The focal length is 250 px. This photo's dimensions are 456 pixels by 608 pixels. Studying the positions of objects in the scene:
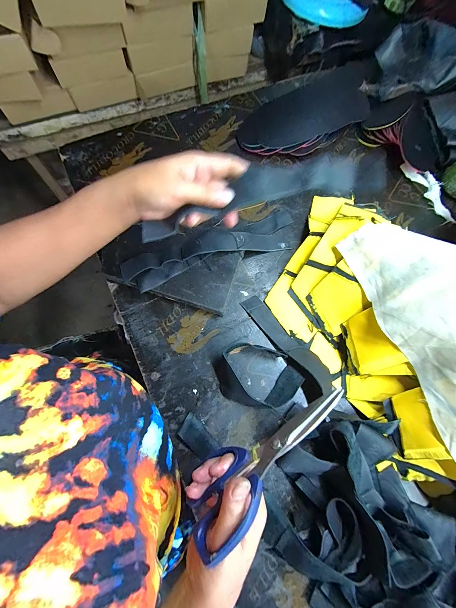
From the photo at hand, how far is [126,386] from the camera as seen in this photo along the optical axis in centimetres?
31.9

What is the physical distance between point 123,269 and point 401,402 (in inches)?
16.82

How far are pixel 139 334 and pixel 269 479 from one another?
27.2 cm

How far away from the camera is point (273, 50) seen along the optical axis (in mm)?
892

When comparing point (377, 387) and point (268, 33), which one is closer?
point (377, 387)

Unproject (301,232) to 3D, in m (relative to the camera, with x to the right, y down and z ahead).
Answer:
(0.133, -0.130, 0.446)

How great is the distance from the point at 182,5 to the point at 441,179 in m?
0.799

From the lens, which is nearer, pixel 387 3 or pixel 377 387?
pixel 377 387

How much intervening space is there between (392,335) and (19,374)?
15.13 inches

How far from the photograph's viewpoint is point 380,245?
325 mm

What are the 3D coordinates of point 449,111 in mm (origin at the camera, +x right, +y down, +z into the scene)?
(442, -385, 492)

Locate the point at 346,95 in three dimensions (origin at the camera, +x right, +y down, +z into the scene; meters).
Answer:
(0.255, -0.449, 0.530)

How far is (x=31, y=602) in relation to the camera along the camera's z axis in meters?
0.141

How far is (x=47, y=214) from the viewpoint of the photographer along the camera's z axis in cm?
27.1

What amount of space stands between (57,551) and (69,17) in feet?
3.250

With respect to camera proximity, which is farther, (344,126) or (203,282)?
(344,126)

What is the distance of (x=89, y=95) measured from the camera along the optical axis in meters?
0.786

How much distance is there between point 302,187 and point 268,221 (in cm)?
18.4

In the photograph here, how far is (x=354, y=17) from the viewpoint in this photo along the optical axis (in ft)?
2.469

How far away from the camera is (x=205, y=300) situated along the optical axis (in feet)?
1.239

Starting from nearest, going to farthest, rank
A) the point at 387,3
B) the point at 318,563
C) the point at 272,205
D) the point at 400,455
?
the point at 318,563 → the point at 400,455 → the point at 272,205 → the point at 387,3

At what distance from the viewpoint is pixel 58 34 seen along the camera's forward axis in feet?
2.027

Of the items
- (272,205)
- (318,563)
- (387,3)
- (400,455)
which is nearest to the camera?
(318,563)
